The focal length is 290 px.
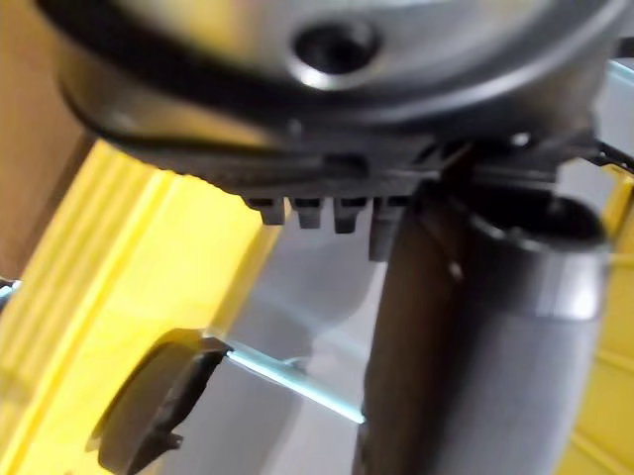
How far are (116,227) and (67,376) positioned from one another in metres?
0.106

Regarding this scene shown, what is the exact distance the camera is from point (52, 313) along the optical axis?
185mm

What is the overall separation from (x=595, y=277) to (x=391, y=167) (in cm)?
3.6

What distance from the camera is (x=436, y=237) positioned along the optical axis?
2.01 inches

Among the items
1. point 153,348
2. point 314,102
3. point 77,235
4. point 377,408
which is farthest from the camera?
point 153,348

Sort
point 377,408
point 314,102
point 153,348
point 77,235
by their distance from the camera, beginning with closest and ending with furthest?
point 314,102 → point 377,408 → point 77,235 → point 153,348

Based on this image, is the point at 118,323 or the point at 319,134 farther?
the point at 118,323

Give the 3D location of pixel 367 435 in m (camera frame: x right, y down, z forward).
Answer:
(0.009, 0.044, 0.072)

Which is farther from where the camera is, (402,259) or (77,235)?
(77,235)

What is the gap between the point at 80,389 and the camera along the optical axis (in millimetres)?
215

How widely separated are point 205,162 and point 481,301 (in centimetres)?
5.4

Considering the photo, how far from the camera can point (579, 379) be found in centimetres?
4.4

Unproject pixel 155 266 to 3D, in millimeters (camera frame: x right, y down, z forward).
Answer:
(-136, 11, 231)

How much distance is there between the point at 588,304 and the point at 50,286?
25.8 cm

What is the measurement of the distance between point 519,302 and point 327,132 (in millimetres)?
37

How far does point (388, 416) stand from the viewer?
6.1cm

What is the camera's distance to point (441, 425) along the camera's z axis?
0.049 metres

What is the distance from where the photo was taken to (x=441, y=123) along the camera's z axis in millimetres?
44

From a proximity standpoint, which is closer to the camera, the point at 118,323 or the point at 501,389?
the point at 501,389

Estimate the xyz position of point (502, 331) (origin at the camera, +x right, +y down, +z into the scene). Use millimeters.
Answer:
(25, 11, 43)

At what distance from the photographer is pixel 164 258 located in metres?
0.239

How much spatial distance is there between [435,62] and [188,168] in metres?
0.049

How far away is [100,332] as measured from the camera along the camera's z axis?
0.676ft
